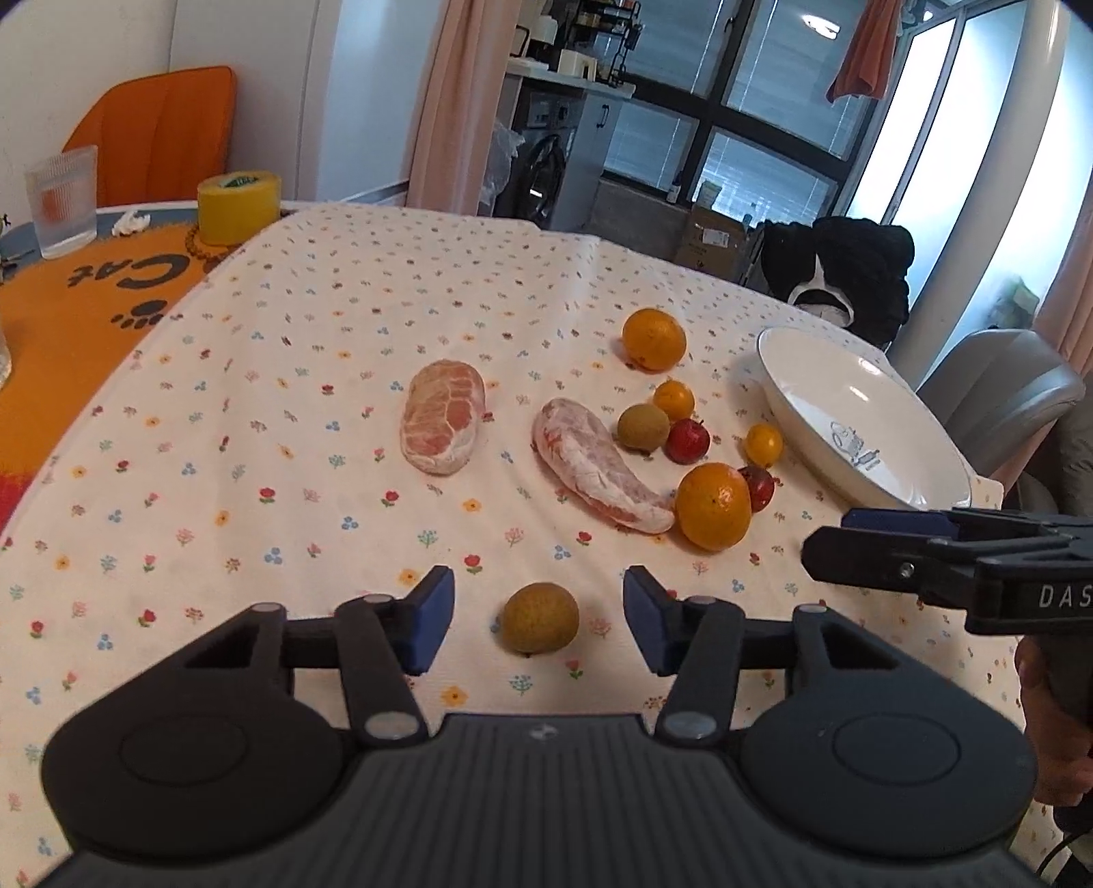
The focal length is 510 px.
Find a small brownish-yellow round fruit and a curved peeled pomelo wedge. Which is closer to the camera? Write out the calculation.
Small brownish-yellow round fruit: at (540, 619), depth ≈ 16.8 cm
Curved peeled pomelo wedge: at (602, 465), depth ≈ 23.0 cm
Comparison: 16.8 < 23.0
Closer: small brownish-yellow round fruit
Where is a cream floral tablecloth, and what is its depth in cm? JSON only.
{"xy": [274, 383], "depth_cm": 23.0}
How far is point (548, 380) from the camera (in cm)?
30.1
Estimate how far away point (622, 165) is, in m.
2.546
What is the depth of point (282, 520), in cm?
17.8
